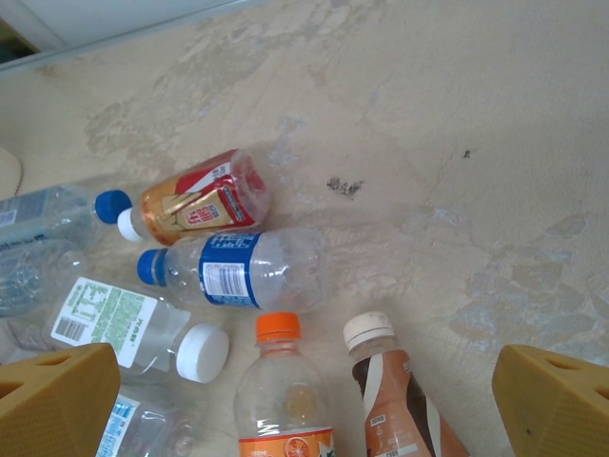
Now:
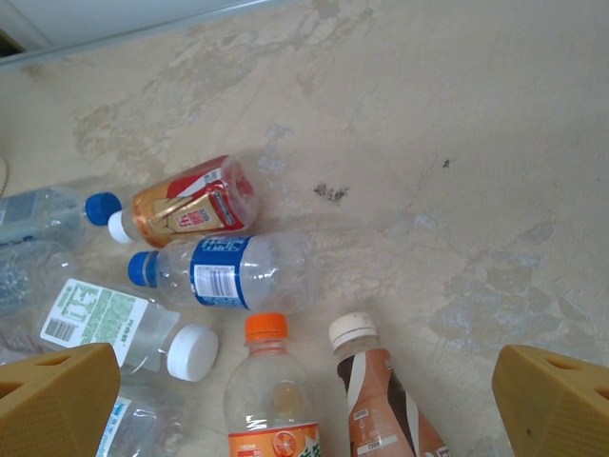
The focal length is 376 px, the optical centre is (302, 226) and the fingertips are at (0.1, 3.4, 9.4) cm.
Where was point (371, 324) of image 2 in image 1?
[387, 323]
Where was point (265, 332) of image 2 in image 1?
[276, 332]
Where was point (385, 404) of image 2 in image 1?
[404, 409]
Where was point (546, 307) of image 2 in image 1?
[579, 306]
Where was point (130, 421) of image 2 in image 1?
[139, 423]
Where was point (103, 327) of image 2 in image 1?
[112, 327]
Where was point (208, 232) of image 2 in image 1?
[218, 229]
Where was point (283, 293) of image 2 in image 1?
[295, 291]
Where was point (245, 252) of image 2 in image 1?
[256, 249]
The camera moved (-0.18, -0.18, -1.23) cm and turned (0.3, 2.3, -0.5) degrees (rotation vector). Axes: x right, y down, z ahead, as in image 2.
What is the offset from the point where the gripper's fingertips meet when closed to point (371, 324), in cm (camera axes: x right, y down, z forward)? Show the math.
Same point in image 1: (387, 323)
Lens distortion: small
Without the rotation = (387, 323) rotated by (-0.3, -2.3, 0.5) degrees = (371, 325)
Parallax in y = 325 − 324 = 1 px, too small to triangulate
Depth by eye ≈ 25.7 cm
Right of the camera = (x − centre x) × depth ÷ focal length = (371 − 302) × 25.7 ÷ 376 = 4.7 cm
Down from the camera = (y − centre y) × depth ÷ focal length = (324 − 226) × 25.7 ÷ 376 = 6.7 cm
Offset = (right, down, depth) − fingertips = (4.7, 6.7, 25.7) − (0.1, 3.4, 9.4) = (4.6, 3.3, 16.3) cm
Between the fingers? no
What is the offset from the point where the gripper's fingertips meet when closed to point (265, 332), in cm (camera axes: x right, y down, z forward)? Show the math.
Same point in image 1: (276, 332)
Lens distortion: small
Without the rotation = (276, 332) rotated by (-0.3, -2.3, 0.5) degrees = (260, 334)
Parallax in x = 260 − 265 = -5 px, too small to triangulate
Depth by eye ≈ 25.5 cm
Right of the camera = (x − centre x) × depth ÷ focal length = (265 − 302) × 25.5 ÷ 376 = -2.5 cm
Down from the camera = (y − centre y) × depth ÷ focal length = (332 − 226) × 25.5 ÷ 376 = 7.2 cm
Offset = (right, down, depth) − fingertips = (-2.5, 7.2, 25.5) − (0.1, 3.4, 9.4) = (-2.6, 3.8, 16.1) cm
Between the fingers? no
